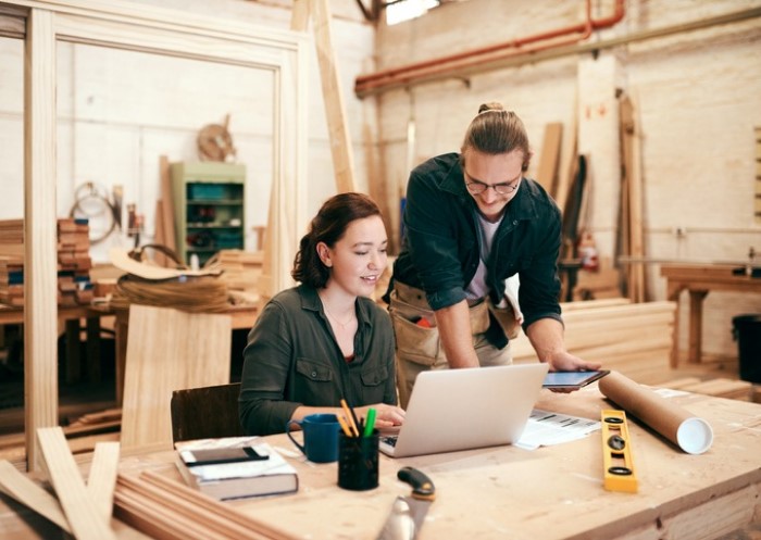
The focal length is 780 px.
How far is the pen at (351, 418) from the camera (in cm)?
159.4
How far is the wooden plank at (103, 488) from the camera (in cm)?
152.0
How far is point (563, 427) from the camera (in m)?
2.047
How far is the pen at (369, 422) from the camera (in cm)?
152.7
